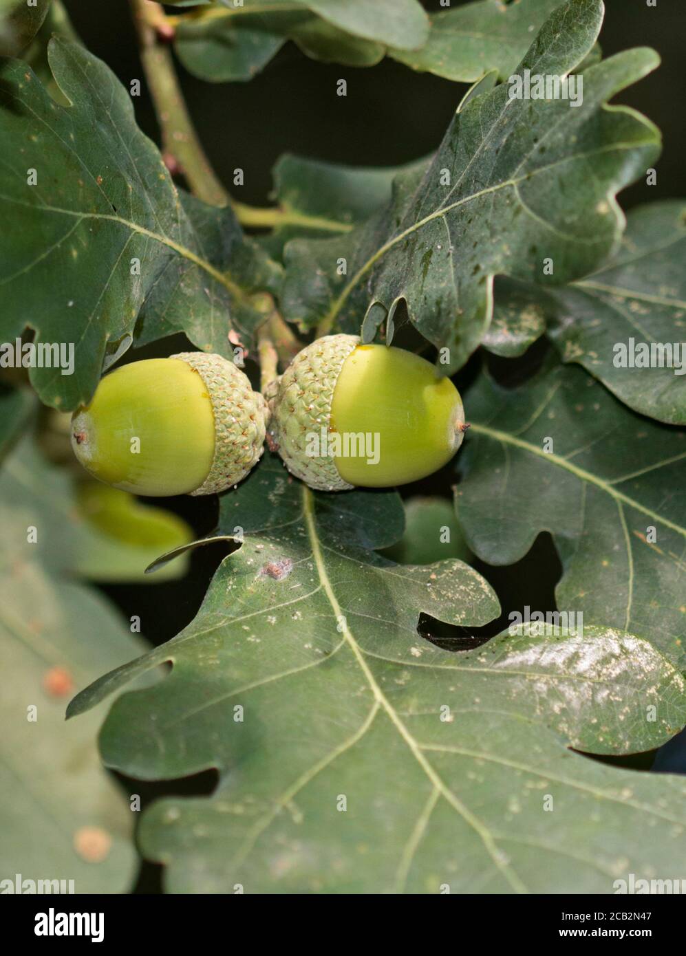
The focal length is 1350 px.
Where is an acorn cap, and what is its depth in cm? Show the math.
Position in the image: (309, 409)
Edge pixels: (301, 478), (318, 338)
Size in pixels = sqrt((318 - 301)**2 + (478 - 338)**2) = 141 px
Real size ~ 1.6 cm
Distance from the camera = focal length * real size / size in pixels = 1350 * 1.6 / 141 = 15.3 cm
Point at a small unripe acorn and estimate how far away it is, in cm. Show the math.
Position in the image: (171, 426)
Edge pixels: (71, 438), (265, 415)
Size in pixels = sqrt((265 - 71)**2 + (438 - 415)**2) = 195 px
Real size ~ 2.2 cm
Distance from the camera = focal length * real size / size in pixels = 1350 * 2.2 / 195 = 15.2 cm
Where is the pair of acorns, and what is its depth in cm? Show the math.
Position in the image: (296, 421)
Edge pixels: (71, 432), (462, 412)
Size in pixels = sqrt((462 - 71)**2 + (432 - 412)**2) = 392 px
Real size ~ 4.4 cm
Distance from the camera = focal length * real size / size in pixels = 1350 * 4.4 / 392 = 15.2 cm
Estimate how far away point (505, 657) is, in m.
0.148
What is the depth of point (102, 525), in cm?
21.8
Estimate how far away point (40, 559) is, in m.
0.222
